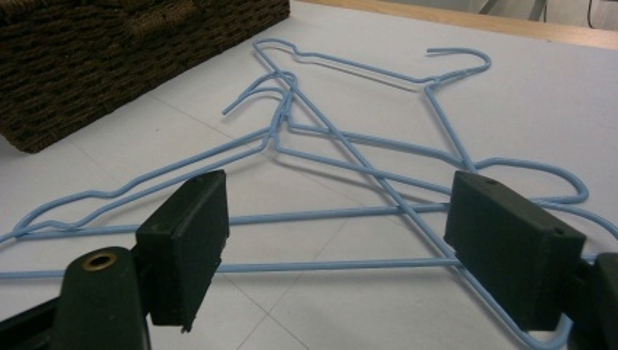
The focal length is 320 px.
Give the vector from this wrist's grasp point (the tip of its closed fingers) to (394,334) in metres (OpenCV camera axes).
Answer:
(0.034, 0.074, 0.045)

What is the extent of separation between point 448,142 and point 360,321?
15.7 cm

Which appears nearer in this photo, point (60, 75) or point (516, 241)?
point (516, 241)

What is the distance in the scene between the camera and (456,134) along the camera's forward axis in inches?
9.99

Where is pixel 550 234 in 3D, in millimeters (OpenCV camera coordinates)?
(51, 12, 66)

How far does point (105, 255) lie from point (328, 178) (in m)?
0.181

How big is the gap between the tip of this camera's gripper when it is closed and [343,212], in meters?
0.104

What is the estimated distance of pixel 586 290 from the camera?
0.206 ft

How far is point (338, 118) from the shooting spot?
11.30 inches

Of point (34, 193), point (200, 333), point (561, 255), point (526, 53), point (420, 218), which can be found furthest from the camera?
point (526, 53)

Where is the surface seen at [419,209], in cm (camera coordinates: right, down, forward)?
(7.3, 2.3, 20.8)

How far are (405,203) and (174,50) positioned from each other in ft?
1.030

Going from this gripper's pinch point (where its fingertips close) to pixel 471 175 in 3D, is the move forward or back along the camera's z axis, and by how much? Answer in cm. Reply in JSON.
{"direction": "back", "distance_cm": 1.9}

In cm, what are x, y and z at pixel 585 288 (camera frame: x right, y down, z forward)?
(5.6, 2.3, 6.3)

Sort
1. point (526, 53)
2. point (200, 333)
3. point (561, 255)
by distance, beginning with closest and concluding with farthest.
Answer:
point (561, 255) → point (200, 333) → point (526, 53)

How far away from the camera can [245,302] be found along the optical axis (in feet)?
0.586

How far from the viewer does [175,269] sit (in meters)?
0.068

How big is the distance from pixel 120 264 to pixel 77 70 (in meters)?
0.323

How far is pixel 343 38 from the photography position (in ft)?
1.298

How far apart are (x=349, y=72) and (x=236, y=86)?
123 mm

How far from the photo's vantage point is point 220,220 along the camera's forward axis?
0.304 ft

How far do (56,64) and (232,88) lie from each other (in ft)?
0.521

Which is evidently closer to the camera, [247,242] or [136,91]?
[247,242]

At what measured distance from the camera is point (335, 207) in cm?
21.8

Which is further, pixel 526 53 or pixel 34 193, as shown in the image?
pixel 526 53

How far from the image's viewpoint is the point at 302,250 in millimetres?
198

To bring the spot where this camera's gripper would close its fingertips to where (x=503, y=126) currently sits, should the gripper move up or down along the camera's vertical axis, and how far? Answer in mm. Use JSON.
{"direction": "up", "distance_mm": 46}
